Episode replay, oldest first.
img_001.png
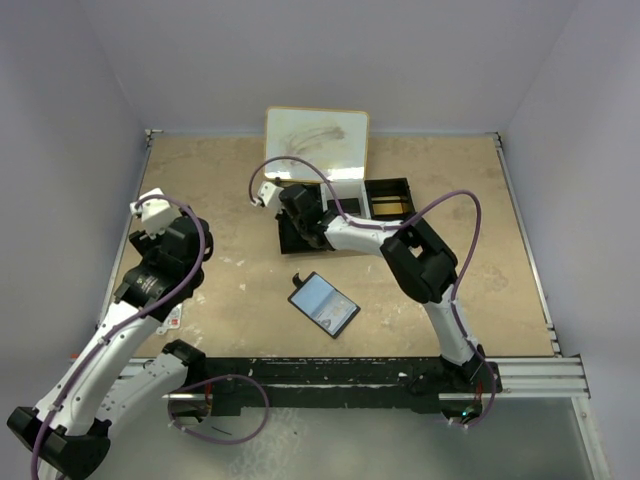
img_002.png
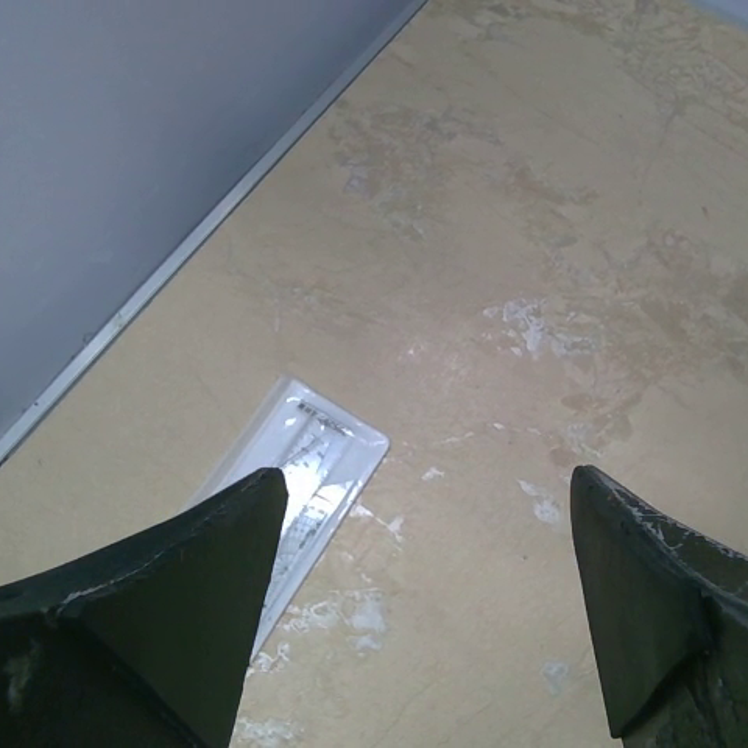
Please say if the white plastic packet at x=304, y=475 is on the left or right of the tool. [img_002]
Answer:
left
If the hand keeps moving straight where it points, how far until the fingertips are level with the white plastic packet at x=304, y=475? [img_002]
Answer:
121 millimetres
